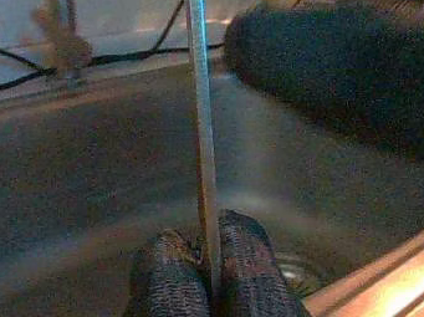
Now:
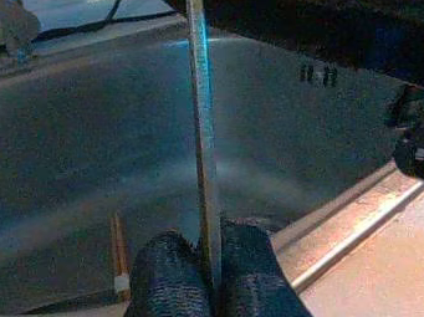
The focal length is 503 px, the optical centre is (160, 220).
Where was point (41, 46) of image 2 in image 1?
[90, 71]
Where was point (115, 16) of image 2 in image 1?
[161, 47]
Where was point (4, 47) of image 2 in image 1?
[54, 70]
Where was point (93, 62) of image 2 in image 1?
[140, 89]
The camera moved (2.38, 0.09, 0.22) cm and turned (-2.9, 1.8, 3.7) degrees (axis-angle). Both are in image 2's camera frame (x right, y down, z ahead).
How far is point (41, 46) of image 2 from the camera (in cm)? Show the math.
Same point in image 1: (90, 71)
Lens distortion: small
With the camera's turn undone = (90, 71) rotated by (2.9, -1.8, -3.7) degrees = (62, 48)
Disparity in x = 62 - 41 = 21 px
Pixels from centre = 62 - 160 = -98 px
Depth = (focal length × move right - pixels from centre × move ahead) / disparity = (503 × 2.38 - (-98) × 0.22) / 21 = (1197.14 - (-21.56)) / 21 = 1218.7 / 21 = 58.0 cm
